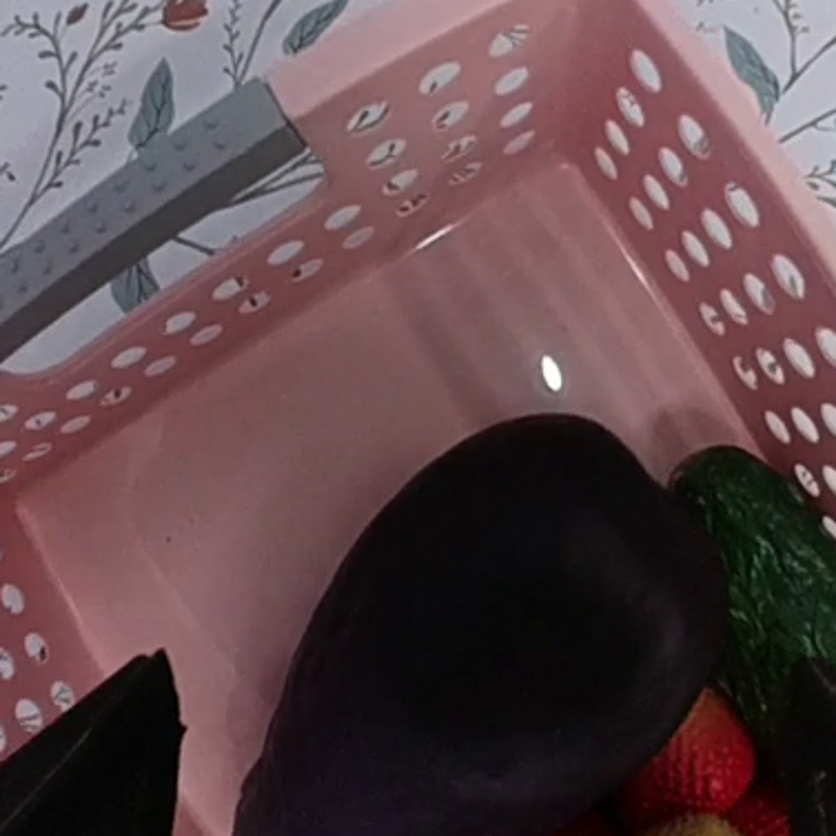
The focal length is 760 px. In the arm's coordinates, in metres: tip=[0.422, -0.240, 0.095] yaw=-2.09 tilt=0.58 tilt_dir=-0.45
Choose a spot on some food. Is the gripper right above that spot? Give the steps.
Food: pixel (511, 641)
Going straight down, the gripper lands at: (487, 645)
Gap right in the picture: about 0.004 m
Gap up in the picture: about 0.000 m
Picture right, in the arm's axes = (cos(yaw), sin(yaw)) = (cos(-2.09), sin(-2.09)) = (-0.496, -0.868)
Picture up, in the arm's axes = (-sin(yaw), cos(yaw)) = (0.868, -0.496)
Move = gap right * picture right + gap up * picture up = 0.004 * (-0.496, -0.868) + 0.000 * (0.868, -0.496) = (-0.002, -0.003) m
New position = tip + move = (0.422, -0.240) + (-0.002, -0.003) = (0.420, -0.243) m
Distance to move = sqrt((-0.002)^2 + (-0.003)^2) = 0.004 m
Lined up (within 0.02 m)? 0.004 < 0.02, so yes
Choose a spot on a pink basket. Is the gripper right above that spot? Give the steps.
Pink basket: pixel (559, 220)
Going straight down, the gripper lands at: (487, 645)
Gap right in the picture: about 0.017 m
Gap up in the picture: about 0.091 m
Picture right, in the arm's axes = (cos(yaw), sin(yaw)) = (cos(-2.09), sin(-2.09)) = (-0.496, -0.868)
Picture up, in the arm's axes = (-sin(yaw), cos(yaw)) = (0.868, -0.496)
Move = gap right * picture right + gap up * picture up = 0.017 * (-0.496, -0.868) + 0.091 * (0.868, -0.496) = (0.071, -0.060) m
New position = tip + move = (0.422, -0.240) + (0.071, -0.060) = (0.493, -0.300) m
Distance to move = sqrt(0.071^2 + (-0.060)^2) = 0.093 m
Lined up (within 0.02 m)? 0.093 >= 0.02, so no
